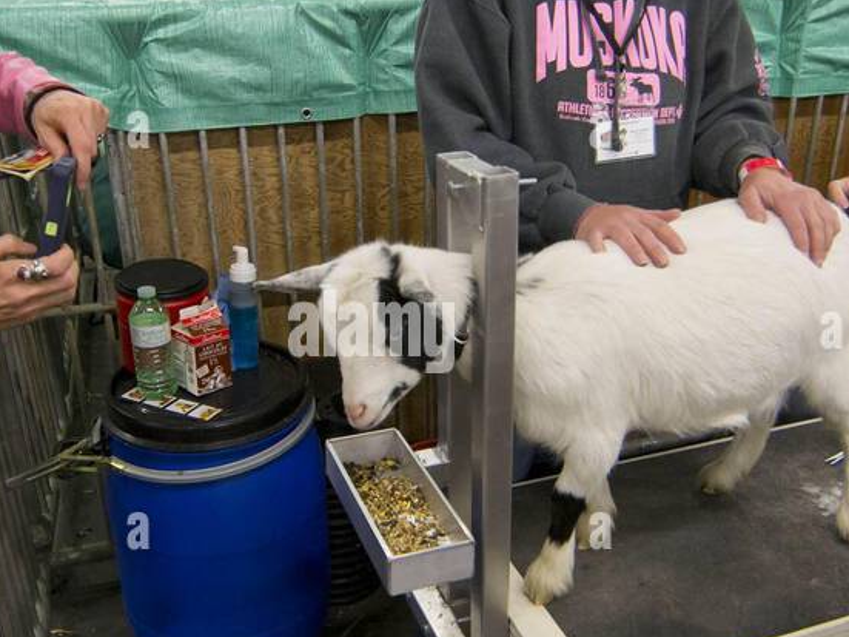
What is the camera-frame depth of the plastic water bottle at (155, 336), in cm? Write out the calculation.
Opposite edges: (144, 285), (158, 402)
Actual size across the line of sight ≈ 29.3 cm
Size in pixels = √((158 - 144)² + (402 - 285)²) = 118 px
Focal length ≈ 860 px
Distance from the camera = focal length · actual size / size in pixels = 860 · 29.3 / 118 = 213.5 cm
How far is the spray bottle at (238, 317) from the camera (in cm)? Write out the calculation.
Opposite edges: (234, 245), (245, 373)
Actual size across the line of sight ≈ 33.9 cm
Size in pixels = √((245 - 234)² + (373 - 245)²) = 128 px
Distance from the camera = focal length · actual size / size in pixels = 860 · 33.9 / 128 = 227.8 cm
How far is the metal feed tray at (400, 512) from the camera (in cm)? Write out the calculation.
Opposite edges: (362, 433), (443, 586)
Actual size across the line of sight ≈ 27.3 cm
Size in pixels = √((443 - 362)² + (586 - 433)²) = 173 px
Distance from the camera = focal length · actual size / size in pixels = 860 · 27.3 / 173 = 135.7 cm
